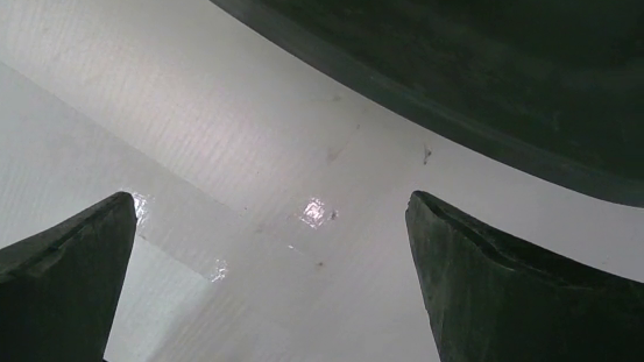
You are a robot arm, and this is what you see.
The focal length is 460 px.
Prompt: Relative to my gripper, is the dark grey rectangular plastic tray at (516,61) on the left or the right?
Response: right

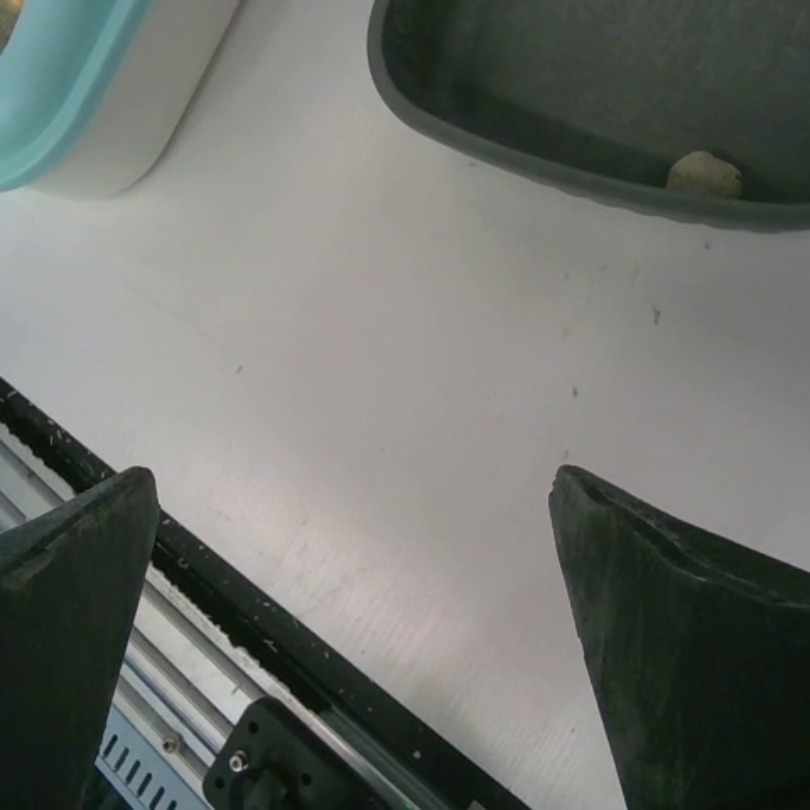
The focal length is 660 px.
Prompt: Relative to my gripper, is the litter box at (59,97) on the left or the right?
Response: left

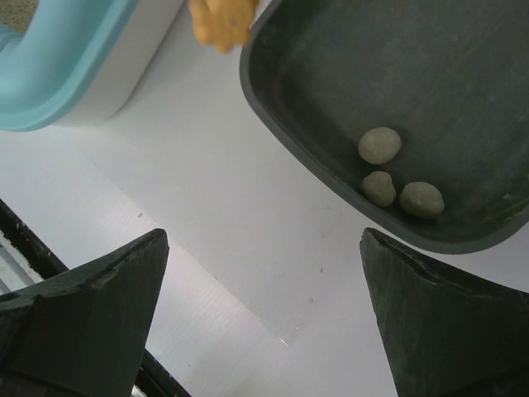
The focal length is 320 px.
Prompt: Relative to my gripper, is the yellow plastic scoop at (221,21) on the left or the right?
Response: left

